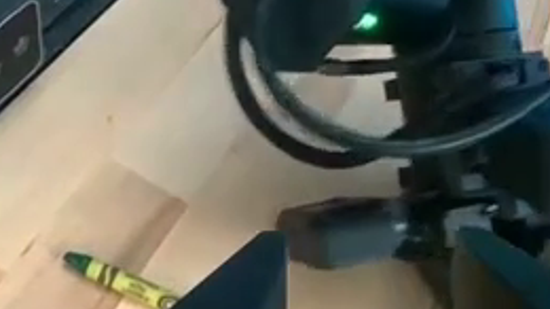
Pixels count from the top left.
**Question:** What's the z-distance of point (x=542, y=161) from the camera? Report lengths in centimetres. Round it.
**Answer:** I'd estimate 24 centimetres.

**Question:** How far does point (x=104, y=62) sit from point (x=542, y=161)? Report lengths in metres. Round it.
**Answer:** Somewhere around 0.22 metres.

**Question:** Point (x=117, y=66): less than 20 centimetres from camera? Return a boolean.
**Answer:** False

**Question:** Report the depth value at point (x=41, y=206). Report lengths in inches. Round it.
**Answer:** That's 12 inches.

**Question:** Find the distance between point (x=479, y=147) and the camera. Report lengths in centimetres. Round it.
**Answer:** Point (x=479, y=147) sits about 27 centimetres away.

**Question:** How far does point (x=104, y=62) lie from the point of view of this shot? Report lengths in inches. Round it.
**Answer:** Somewhere near 14 inches.

